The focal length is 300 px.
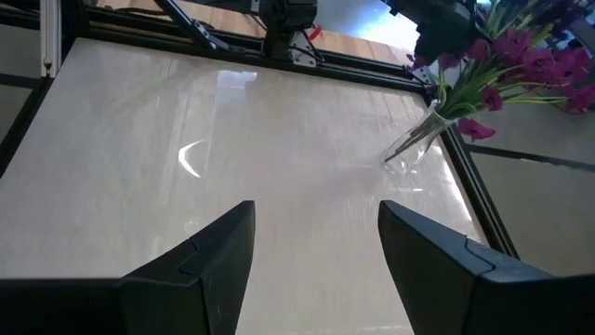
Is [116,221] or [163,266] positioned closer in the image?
[163,266]

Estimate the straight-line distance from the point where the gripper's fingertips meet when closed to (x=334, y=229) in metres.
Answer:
0.36

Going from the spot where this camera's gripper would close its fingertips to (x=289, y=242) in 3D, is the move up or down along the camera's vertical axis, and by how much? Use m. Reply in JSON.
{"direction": "down", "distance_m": 0.091}

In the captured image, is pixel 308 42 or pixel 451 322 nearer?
pixel 451 322

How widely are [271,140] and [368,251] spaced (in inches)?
9.47

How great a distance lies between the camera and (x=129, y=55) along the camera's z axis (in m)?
0.55

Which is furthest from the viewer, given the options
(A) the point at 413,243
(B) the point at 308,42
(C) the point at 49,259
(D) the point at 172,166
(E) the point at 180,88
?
(B) the point at 308,42

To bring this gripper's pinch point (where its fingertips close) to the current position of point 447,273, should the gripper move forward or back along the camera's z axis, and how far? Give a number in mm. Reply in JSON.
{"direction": "back", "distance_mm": 42}

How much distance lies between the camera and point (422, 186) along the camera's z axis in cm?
56.1

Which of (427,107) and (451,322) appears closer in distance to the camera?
(451,322)

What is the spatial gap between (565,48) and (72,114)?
649 mm

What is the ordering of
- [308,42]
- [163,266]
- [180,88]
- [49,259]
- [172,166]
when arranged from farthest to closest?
[308,42] > [180,88] > [172,166] > [49,259] > [163,266]

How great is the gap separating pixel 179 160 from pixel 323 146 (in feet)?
0.81

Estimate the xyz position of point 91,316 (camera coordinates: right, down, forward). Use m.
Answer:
(-0.023, 0.017, 0.033)

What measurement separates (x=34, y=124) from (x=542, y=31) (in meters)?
0.66

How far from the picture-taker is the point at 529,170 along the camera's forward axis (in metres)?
2.10

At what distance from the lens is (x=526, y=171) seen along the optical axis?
208.2 centimetres

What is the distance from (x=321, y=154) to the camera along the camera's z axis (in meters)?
0.54

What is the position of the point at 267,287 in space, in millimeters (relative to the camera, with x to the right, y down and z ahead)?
(-36, 156, 385)

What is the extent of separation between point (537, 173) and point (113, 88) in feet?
8.52

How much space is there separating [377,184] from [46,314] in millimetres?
529

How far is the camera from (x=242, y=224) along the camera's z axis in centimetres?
8.2

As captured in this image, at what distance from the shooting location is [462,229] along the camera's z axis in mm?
527

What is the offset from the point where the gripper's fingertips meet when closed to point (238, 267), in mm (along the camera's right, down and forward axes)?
(-26, 9, -29)

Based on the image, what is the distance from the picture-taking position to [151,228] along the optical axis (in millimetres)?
387

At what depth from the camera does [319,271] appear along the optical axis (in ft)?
1.36

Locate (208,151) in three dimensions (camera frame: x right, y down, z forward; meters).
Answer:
(-0.138, -0.022, 0.478)
